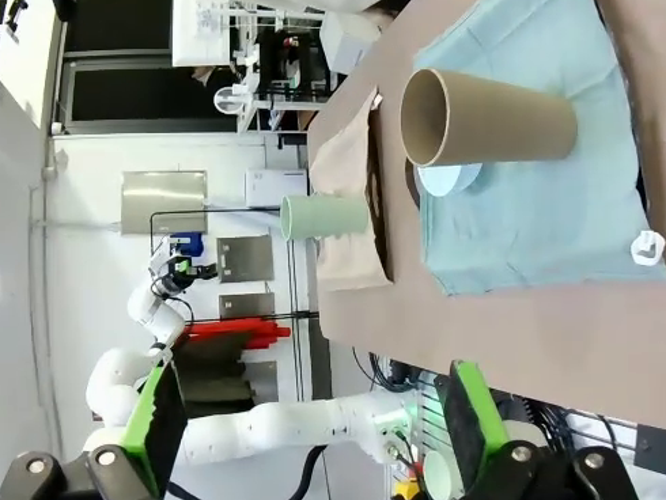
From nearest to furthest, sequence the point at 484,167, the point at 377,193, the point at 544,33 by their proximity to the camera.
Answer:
1. the point at 544,33
2. the point at 484,167
3. the point at 377,193

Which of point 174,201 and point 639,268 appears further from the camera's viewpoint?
point 174,201

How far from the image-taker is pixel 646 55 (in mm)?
338

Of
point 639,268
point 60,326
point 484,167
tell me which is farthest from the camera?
point 60,326

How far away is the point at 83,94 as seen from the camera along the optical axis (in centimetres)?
405.7

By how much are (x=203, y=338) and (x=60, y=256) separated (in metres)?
1.49

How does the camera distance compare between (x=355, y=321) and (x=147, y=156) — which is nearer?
(x=355, y=321)

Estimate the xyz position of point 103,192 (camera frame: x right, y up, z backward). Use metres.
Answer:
(-2.041, 0.508, -4.058)

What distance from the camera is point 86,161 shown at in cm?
403.0

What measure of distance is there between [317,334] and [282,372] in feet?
1.54

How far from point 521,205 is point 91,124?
443.7cm

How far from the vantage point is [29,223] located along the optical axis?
3.48 meters

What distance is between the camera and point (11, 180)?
3111 millimetres

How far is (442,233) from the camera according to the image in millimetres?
668

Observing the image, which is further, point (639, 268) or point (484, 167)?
point (484, 167)

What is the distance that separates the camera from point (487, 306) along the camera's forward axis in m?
0.61

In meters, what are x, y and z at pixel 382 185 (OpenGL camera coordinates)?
(0.091, 0.117, -0.888)

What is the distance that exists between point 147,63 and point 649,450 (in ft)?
15.69

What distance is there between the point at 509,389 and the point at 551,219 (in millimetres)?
223

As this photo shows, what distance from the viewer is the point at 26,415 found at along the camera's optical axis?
3.10 meters

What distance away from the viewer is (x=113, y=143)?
13.488ft

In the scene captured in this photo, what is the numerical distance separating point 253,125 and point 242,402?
230.6 cm

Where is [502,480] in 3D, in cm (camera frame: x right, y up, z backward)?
(3.3, -4.5, -8.5)
